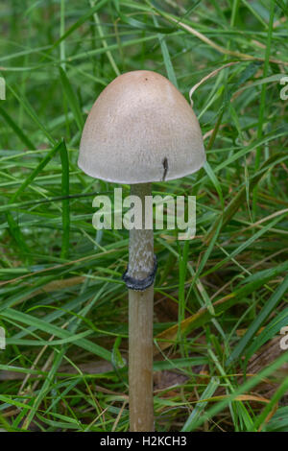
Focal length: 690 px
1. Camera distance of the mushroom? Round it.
About 0.17 m
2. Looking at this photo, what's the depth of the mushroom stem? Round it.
About 0.20 m
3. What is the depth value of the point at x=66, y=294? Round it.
About 0.26 m
